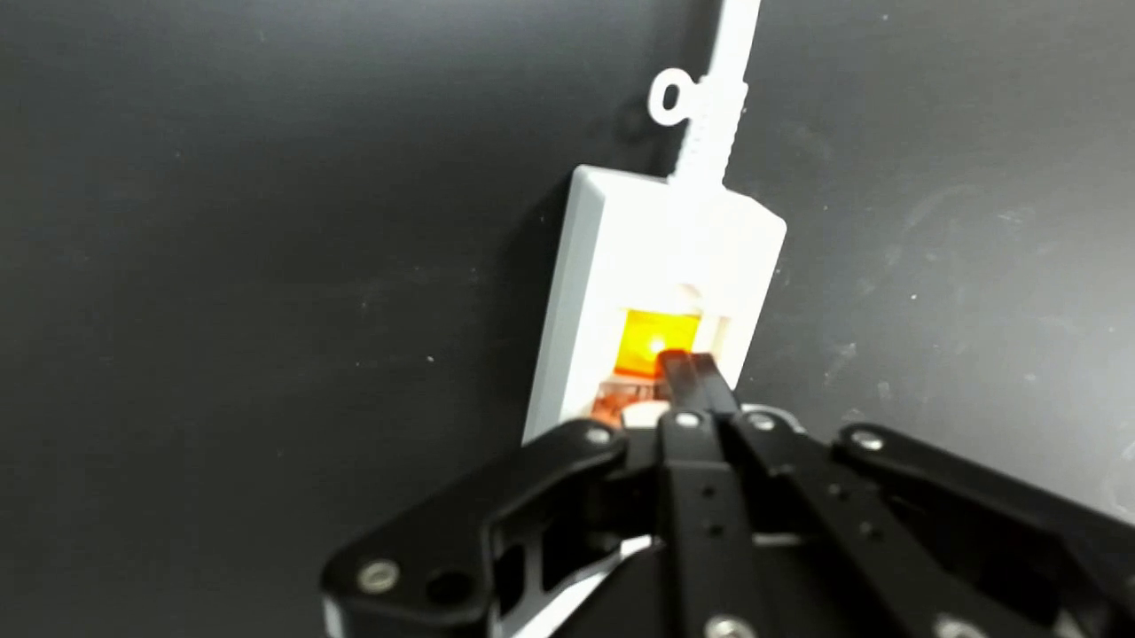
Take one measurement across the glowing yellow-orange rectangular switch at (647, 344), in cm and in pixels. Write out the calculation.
True size: about 1.9 cm
Edge pixels: (619, 340), (689, 350)
Apparent size = sqrt((689 - 619)^2 + (350 - 340)^2) = 71 px
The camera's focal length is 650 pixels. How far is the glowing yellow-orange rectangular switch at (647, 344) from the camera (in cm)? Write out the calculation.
Depth = focal length * true size / apparent size = 650 * 1.9 / 71 = 17.4 cm
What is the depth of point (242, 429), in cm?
20.0
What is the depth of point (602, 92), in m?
0.181
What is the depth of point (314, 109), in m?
0.168
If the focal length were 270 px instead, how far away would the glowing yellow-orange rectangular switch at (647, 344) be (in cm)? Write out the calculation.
Depth = focal length * true size / apparent size = 270 * 1.9 / 71 = 7.2 cm
